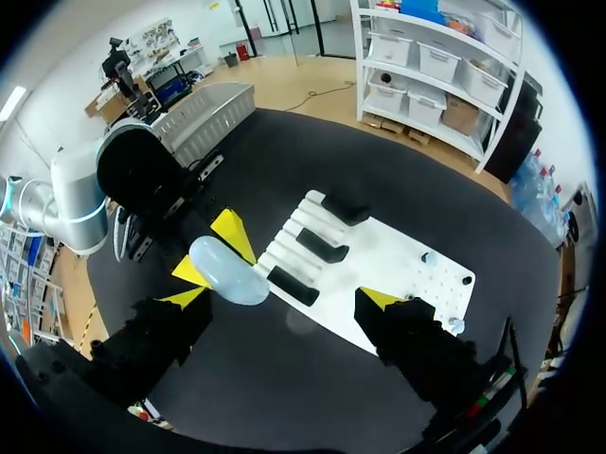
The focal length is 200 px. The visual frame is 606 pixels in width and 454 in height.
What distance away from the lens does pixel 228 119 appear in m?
0.416

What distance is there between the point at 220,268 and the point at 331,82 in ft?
8.315

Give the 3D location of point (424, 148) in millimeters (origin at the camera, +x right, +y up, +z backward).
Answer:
(1048, 564, -1243)

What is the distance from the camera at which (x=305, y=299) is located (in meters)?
0.206

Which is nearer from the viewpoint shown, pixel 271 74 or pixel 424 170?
pixel 424 170

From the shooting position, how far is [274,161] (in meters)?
0.360

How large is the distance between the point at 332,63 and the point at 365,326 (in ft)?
10.816

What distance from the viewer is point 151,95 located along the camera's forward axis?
219.8 cm

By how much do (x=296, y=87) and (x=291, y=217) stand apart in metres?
2.320

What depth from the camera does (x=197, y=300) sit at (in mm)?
88

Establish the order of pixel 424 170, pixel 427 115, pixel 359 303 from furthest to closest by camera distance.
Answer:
pixel 427 115
pixel 424 170
pixel 359 303

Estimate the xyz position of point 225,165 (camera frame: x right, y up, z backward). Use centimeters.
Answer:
(-13.2, 11.3, -38.2)

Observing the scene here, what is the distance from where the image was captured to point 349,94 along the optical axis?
1.753 meters

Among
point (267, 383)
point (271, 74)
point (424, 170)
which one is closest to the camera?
point (267, 383)

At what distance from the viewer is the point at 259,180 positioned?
1.128 feet

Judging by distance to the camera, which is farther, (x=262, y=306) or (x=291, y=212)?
(x=291, y=212)

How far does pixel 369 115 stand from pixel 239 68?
2905mm

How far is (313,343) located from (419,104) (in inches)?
61.29

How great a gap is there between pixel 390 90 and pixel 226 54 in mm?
4075

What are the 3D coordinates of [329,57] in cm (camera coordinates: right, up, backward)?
(64.4, 270.6, -244.0)

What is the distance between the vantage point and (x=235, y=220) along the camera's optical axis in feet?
0.454

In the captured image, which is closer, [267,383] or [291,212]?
[267,383]

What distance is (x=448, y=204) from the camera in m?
0.253
